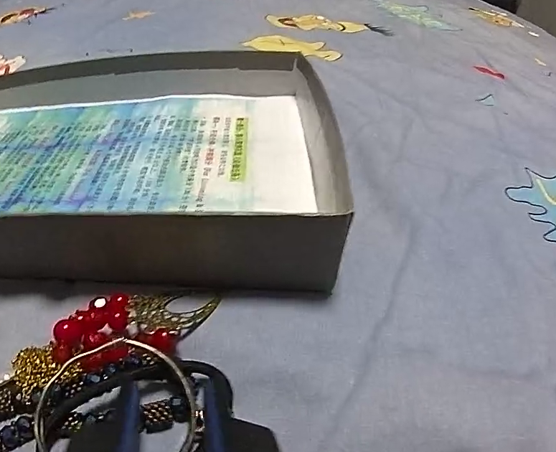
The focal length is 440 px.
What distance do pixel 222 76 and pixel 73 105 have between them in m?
0.114

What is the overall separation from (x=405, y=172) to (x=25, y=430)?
22.2 centimetres

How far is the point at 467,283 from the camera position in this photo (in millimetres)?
181

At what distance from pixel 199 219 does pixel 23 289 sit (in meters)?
0.083

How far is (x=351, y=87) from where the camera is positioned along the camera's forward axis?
34.0 centimetres

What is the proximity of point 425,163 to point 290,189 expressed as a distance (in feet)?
0.307

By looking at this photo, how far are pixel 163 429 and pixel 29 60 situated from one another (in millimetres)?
441

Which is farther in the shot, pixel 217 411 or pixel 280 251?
pixel 280 251

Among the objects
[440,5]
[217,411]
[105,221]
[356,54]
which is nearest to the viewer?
[217,411]

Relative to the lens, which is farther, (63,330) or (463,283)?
(463,283)

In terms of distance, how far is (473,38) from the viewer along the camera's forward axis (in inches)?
22.76

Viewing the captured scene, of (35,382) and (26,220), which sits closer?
(35,382)

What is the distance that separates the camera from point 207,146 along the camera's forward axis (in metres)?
0.252

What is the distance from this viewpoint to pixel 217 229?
0.477ft

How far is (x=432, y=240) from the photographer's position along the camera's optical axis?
0.656ft

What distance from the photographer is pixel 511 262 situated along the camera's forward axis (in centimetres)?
19.6

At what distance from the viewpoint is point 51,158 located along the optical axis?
0.788ft

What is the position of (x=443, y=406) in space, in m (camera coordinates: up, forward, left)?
(-0.056, 0.132, -0.058)

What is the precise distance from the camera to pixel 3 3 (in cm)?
69.7

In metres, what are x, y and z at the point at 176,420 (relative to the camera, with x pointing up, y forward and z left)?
(-0.059, 0.122, 0.029)

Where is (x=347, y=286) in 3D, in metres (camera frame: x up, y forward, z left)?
(-0.023, 0.171, -0.028)

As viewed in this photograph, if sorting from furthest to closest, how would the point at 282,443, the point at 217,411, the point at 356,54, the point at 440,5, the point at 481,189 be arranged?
1. the point at 440,5
2. the point at 356,54
3. the point at 481,189
4. the point at 282,443
5. the point at 217,411

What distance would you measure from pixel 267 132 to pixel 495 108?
0.743 ft
